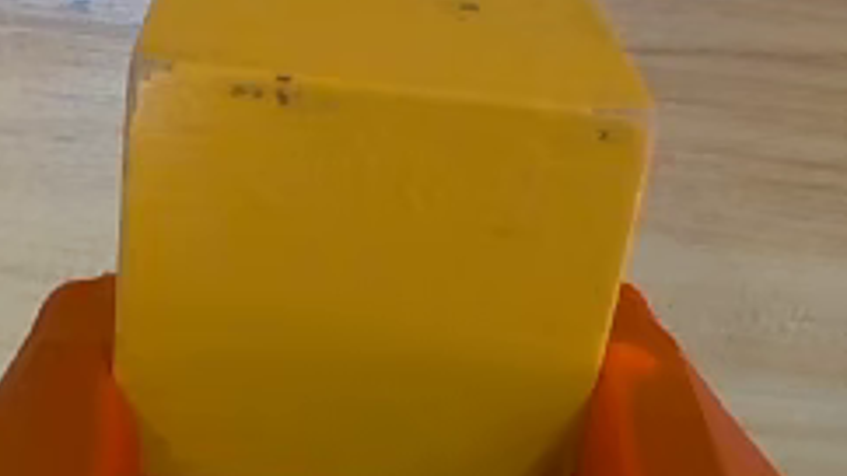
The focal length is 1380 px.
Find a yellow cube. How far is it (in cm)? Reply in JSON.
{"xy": [390, 148], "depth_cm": 11.2}
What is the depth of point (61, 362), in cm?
12.6
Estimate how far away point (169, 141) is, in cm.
11.2
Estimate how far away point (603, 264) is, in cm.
11.7
